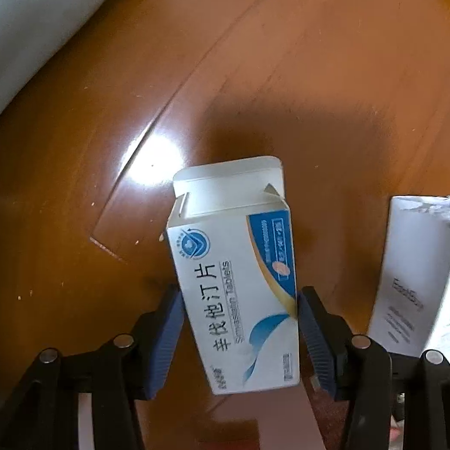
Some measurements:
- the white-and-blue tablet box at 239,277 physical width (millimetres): 45
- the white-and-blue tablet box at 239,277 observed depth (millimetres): 99
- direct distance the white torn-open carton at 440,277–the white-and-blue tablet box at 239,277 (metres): 0.096
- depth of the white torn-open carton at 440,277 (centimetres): 9.5
